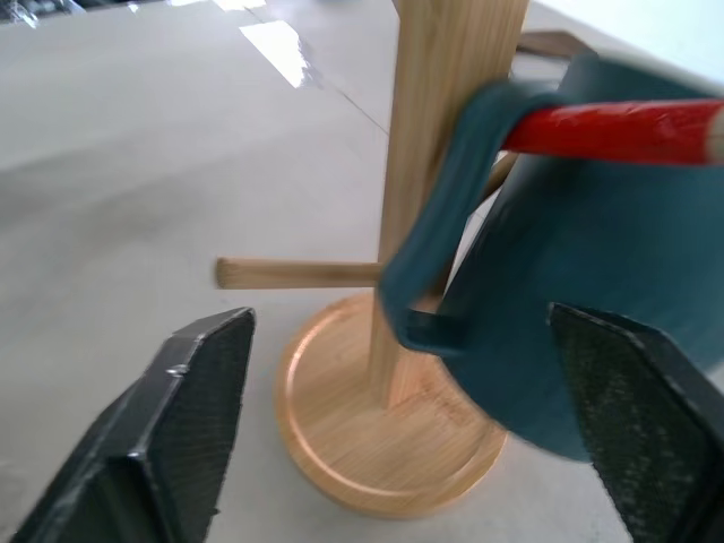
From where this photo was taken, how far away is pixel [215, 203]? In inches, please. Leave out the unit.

13.9

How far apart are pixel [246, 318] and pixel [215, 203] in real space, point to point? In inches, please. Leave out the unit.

11.0

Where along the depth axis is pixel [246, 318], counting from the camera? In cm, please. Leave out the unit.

9.5

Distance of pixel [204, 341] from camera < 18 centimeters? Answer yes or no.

yes

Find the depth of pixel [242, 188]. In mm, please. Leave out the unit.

366

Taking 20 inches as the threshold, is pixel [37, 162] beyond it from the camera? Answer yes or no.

no

